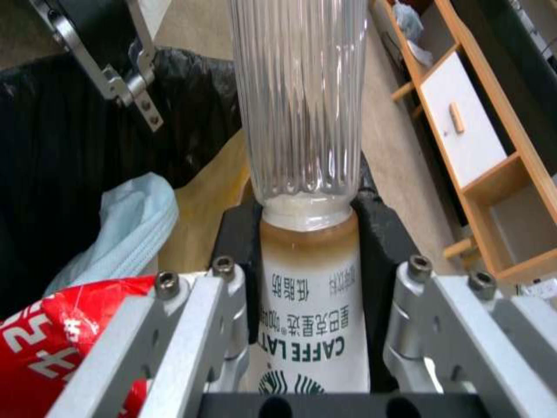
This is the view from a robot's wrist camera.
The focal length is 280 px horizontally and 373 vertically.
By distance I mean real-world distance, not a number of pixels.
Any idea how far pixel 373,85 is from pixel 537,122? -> 28.7 in
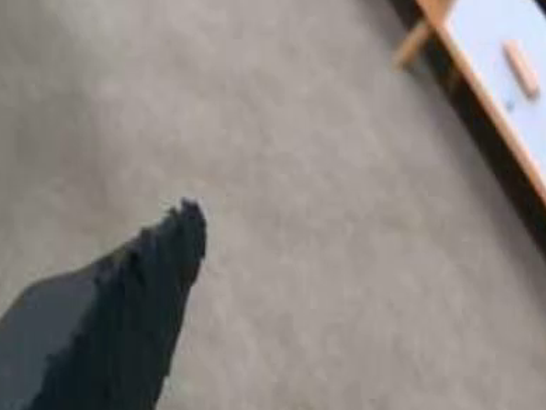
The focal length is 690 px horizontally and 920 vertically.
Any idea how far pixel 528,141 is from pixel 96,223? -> 34.5 in
